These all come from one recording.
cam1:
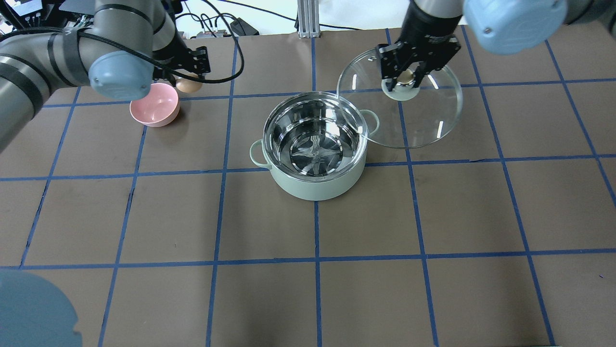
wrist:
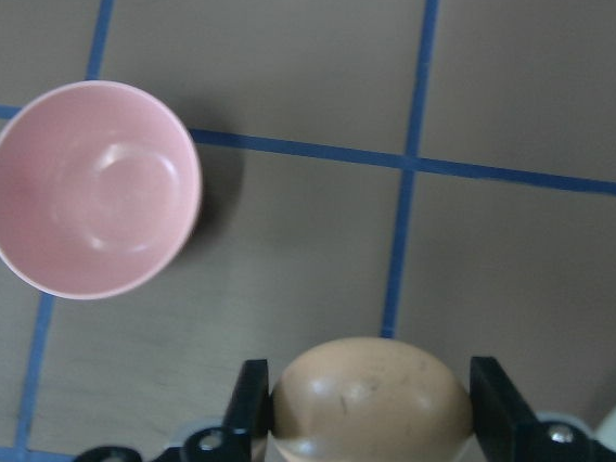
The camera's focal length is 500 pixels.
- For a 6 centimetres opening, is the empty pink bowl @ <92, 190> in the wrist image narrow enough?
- Nope
